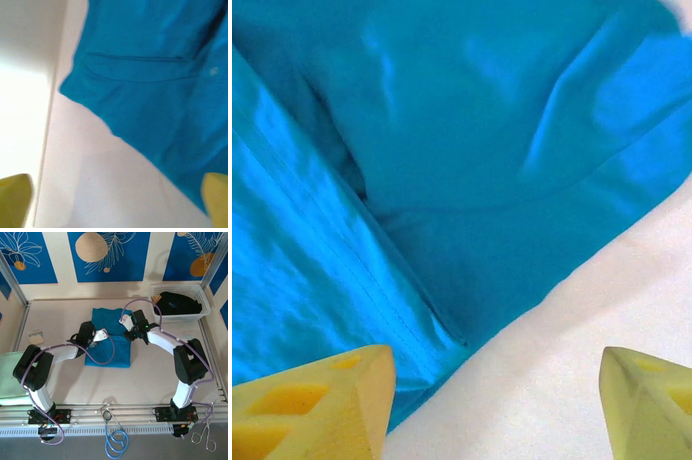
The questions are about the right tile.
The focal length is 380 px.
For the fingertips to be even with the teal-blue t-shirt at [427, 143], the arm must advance 0.117 m.
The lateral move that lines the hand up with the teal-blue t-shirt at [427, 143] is 0.035 m to the left.
